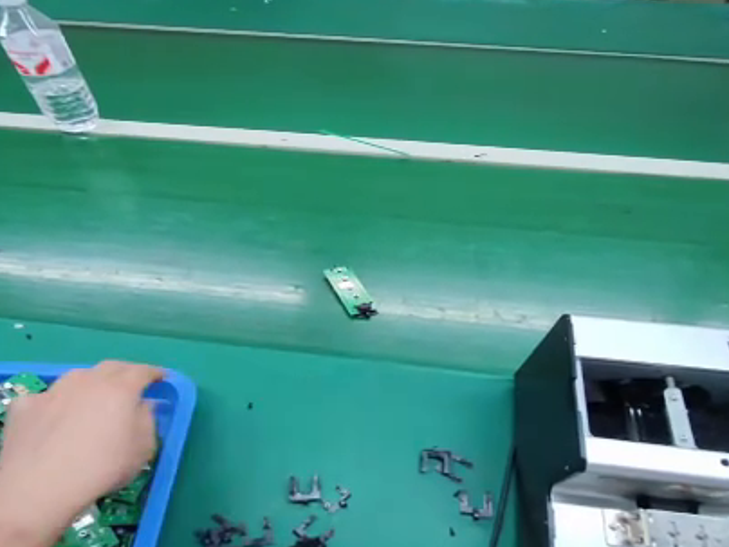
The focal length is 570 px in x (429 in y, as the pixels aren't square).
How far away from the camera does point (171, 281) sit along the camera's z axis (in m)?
0.571

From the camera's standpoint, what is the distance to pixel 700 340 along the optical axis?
35.6 cm

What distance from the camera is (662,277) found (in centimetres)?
61.7

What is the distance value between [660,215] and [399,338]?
39.2 cm

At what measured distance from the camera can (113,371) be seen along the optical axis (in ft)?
1.218

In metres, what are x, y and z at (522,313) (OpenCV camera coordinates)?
(0.154, 0.053, 0.564)

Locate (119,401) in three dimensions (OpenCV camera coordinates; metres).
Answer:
(-0.150, 0.103, 0.335)

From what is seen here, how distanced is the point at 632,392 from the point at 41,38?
794 mm

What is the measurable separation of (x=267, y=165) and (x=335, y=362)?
1.283 ft

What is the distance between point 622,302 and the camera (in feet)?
1.921

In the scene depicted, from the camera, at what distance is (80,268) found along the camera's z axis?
0.587 meters

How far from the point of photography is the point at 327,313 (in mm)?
546

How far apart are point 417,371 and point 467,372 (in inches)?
1.74

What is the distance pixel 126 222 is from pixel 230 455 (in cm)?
38.5

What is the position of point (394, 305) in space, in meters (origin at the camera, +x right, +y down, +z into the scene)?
(0.027, 0.043, 0.561)

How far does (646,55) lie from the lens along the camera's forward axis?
1.131 m

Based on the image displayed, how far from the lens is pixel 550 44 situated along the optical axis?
1169 millimetres

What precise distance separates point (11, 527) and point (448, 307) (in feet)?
1.345
